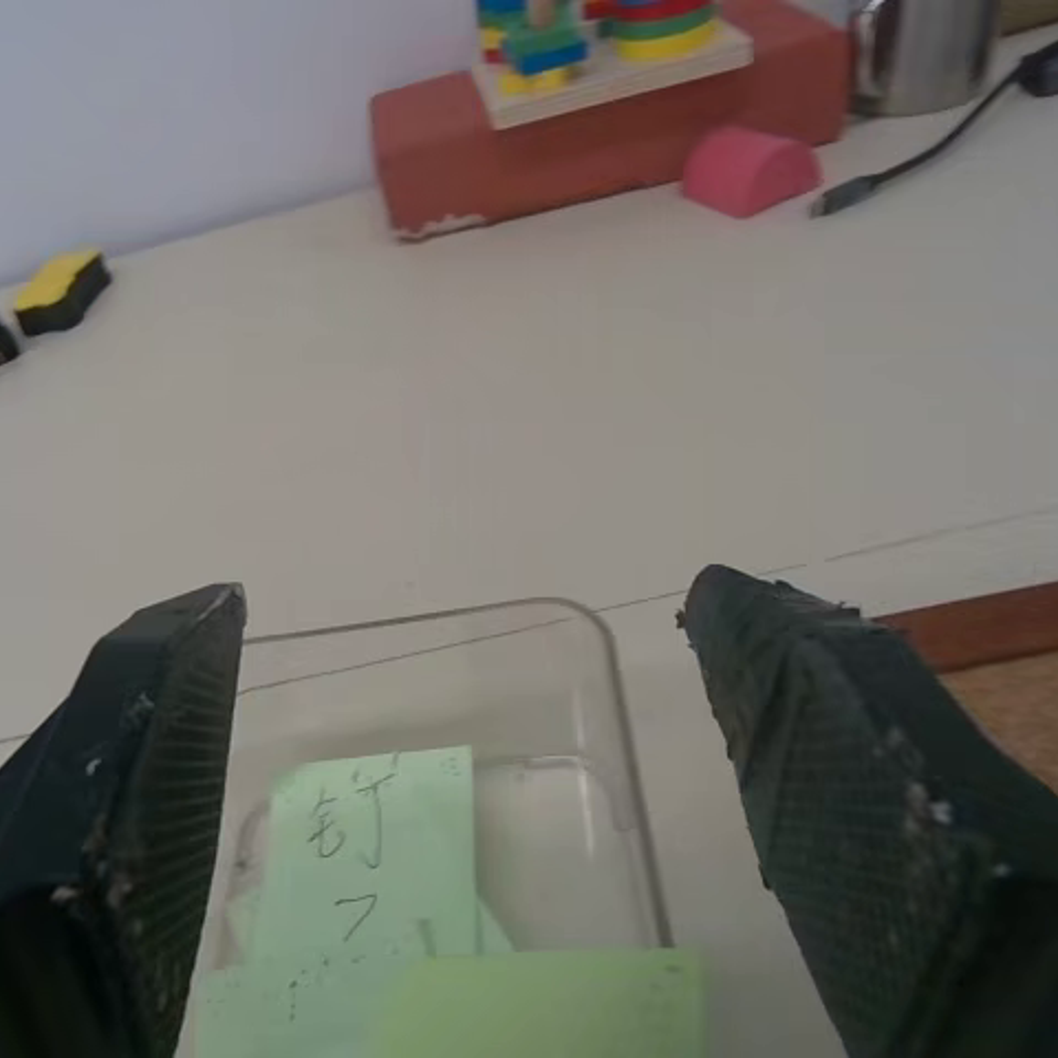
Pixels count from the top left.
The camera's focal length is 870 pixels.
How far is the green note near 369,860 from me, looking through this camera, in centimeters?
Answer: The camera is 21 cm from the green note near 369,860.
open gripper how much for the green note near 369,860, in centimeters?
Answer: The green note near 369,860: about 5 cm.
